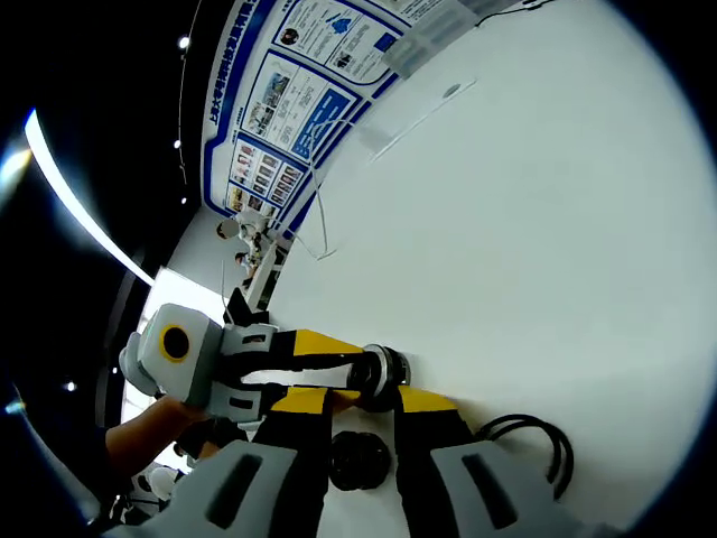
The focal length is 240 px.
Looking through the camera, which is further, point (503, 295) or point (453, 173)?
point (453, 173)

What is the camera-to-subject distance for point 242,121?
6.518 feet

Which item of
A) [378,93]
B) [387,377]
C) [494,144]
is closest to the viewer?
[387,377]

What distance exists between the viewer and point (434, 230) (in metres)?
0.173

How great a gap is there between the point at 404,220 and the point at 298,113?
2.398m

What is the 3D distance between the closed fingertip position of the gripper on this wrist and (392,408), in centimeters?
2.1

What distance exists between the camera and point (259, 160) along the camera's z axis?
8.286ft

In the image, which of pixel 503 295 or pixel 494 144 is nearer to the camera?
pixel 503 295

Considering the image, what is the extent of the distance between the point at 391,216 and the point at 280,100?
2399 millimetres

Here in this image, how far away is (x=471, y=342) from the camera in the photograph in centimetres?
10.7

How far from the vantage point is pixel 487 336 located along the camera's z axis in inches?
3.93

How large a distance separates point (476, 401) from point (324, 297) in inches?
9.63

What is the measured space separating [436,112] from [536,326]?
33.1 cm

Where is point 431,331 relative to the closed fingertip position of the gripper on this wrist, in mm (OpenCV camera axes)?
(36, -31, 8)

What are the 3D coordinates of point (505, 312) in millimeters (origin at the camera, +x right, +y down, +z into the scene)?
(67, 16, 97)

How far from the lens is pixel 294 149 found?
233.2 cm

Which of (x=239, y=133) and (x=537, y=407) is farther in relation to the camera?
(x=239, y=133)

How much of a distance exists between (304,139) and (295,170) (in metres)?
0.511

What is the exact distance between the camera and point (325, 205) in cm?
60.6

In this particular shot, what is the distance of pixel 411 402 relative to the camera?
94 mm

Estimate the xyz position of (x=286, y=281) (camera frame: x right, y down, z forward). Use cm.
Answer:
(-20.2, 1.0, 60.1)

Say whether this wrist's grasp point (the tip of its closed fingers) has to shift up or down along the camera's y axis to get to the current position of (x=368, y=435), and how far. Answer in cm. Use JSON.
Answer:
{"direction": "down", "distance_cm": 3.3}

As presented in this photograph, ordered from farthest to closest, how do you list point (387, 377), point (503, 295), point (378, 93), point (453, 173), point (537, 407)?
point (378, 93) > point (453, 173) > point (387, 377) > point (503, 295) > point (537, 407)

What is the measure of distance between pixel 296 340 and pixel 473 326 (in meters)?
0.110

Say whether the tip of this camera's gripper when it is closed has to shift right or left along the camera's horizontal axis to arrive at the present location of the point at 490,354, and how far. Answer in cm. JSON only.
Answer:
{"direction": "right", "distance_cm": 5.4}

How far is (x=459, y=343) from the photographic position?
11.2 cm

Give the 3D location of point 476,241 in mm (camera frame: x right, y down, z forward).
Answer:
(69, -22, 132)
